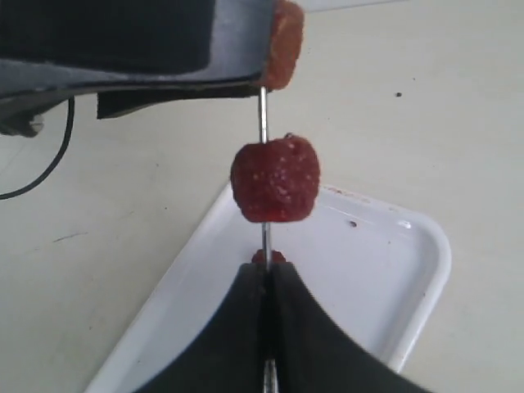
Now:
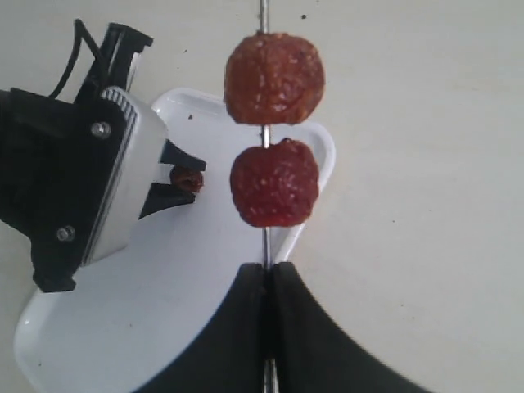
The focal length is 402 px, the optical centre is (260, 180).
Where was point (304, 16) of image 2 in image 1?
[399, 94]
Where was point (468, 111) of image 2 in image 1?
out of view
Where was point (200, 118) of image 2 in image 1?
hidden
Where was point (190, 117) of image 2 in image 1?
hidden
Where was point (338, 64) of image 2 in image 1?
[445, 146]
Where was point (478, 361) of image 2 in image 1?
out of view
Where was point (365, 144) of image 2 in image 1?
[489, 244]
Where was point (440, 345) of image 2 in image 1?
out of view
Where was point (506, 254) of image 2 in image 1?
out of view
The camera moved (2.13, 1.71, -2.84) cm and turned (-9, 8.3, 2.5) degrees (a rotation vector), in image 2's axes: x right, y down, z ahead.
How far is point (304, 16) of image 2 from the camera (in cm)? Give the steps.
Match in image 1: (399, 94)
Lens distortion: small
With the camera's turn undone = (399, 94) rotated by (9, -8.3, -2.5) degrees = (336, 25)
Parallax in x = 336 - 304 = 32 px
Pixels from centre = 336 - 260 = 76 px
Depth = (focal length * move right - pixels from centre * move ahead) / parallax = (402 * 2.13 - 76 * (-2.84)) / 32 = (856.26 - (-215.84)) / 32 = 1072.1 / 32 = 33.5 cm
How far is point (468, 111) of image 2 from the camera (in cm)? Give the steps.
Match in image 1: out of view, so can't triangulate
Depth by eye ~ 23.9 cm
